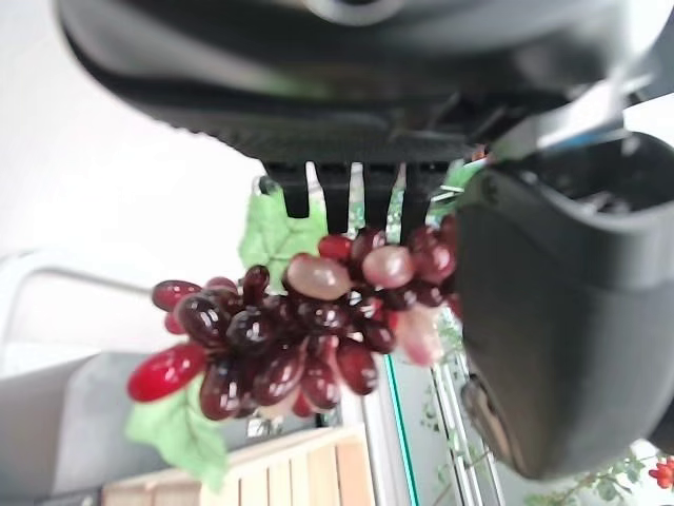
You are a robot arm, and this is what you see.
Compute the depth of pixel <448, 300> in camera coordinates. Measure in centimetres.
13.3 cm
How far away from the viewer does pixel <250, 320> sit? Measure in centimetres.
12.2 cm
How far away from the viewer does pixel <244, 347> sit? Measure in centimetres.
12.2 cm
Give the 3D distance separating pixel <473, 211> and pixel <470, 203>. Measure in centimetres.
0.2 cm
